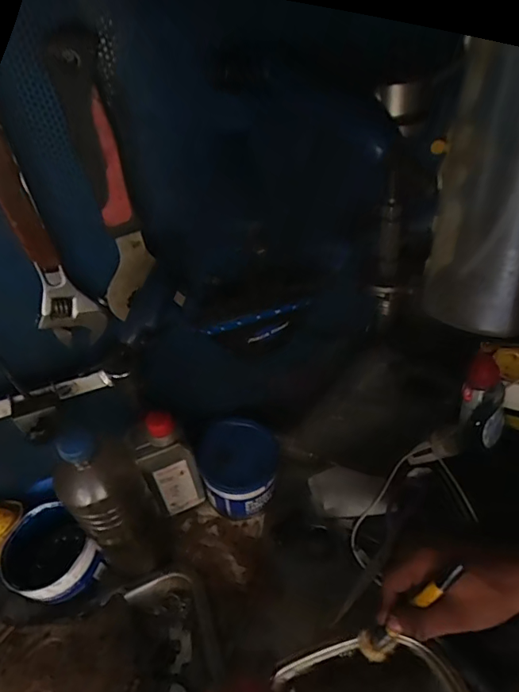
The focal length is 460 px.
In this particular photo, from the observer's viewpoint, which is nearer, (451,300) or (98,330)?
(451,300)

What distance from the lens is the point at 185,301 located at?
450 millimetres

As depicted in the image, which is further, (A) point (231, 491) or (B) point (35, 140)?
(A) point (231, 491)

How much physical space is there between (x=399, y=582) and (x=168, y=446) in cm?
27.9

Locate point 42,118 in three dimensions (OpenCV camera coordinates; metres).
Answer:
(-0.164, -0.172, 0.345)

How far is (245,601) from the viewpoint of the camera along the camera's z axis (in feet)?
1.784

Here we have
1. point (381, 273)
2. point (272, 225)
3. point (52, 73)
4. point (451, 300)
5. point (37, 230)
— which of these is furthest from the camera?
point (381, 273)

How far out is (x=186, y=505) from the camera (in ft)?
2.028

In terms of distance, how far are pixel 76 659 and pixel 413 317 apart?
20.00 inches

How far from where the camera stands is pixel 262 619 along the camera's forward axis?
20.89 inches

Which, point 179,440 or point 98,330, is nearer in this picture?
point 98,330

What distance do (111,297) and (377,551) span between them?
1.413 feet

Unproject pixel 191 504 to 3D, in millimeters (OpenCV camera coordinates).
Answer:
(-93, 218, 626)

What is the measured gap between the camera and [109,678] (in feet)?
1.514

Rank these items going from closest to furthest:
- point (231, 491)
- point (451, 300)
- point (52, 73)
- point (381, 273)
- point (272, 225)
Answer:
point (451, 300), point (52, 73), point (272, 225), point (381, 273), point (231, 491)

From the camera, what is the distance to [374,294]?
0.501 meters

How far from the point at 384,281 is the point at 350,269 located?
49 mm

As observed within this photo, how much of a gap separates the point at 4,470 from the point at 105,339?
22.7cm

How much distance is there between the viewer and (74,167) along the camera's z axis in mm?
366

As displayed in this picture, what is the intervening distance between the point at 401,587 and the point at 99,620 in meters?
0.318

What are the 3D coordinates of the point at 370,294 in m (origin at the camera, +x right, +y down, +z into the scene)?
(0.122, -0.056, 0.503)

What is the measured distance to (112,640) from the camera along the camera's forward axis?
0.484m

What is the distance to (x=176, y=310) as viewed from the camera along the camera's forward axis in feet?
1.511
